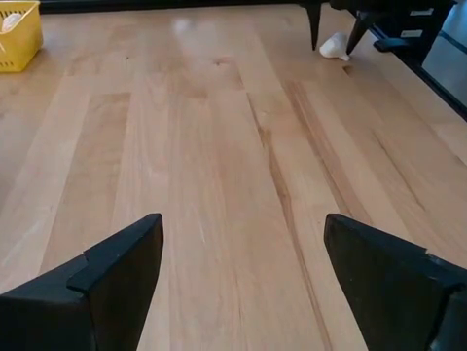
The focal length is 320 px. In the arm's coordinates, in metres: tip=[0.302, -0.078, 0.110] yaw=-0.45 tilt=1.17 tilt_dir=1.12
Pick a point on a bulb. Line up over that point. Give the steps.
Bulb: pixel (334, 44)
Where the gripper would land: below the image
Gap right in the image ≈ 0.152 m
Gap up in the image ≈ 0.377 m
Image right, in the arm's axes = (cos(yaw), sin(yaw)) = (cos(-0.45), sin(-0.45)) = (0.900, -0.435)
Image up, in the arm's axes = (-sin(yaw), cos(yaw)) = (0.435, 0.900)
Move = gap right · image right + gap up · image up = 0.152 · (0.900, -0.435) + 0.377 · (0.435, 0.900) = (0.301, 0.273) m
Goal = tip + move = (0.302, -0.078) + (0.301, 0.273) = (0.603, 0.195) m
Length of the move = √(0.301² + 0.273²) = 0.406 m
Lined up before moving (within 0.02 m)? 0.406 ≥ 0.02, so no
